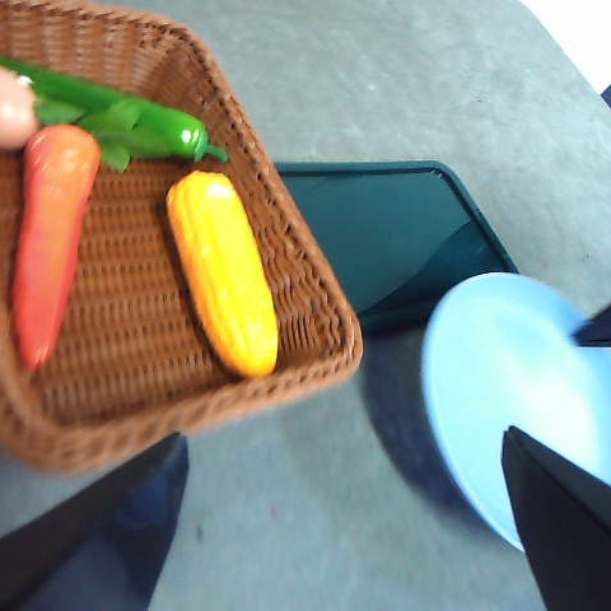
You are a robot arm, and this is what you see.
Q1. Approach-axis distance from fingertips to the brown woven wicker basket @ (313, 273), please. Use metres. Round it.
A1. 0.24 metres.

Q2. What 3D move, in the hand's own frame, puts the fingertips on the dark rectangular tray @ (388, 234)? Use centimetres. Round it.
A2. Right 4 centimetres, down 5 centimetres, forward 40 centimetres.

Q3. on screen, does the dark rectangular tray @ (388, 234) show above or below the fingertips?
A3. Above.

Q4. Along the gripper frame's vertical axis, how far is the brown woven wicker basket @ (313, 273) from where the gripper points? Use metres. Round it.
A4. Down 0.04 metres.

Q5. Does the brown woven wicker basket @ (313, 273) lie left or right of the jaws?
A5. Left.

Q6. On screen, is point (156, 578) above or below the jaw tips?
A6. Below.

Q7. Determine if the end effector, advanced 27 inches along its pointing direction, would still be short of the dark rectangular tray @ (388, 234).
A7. No.

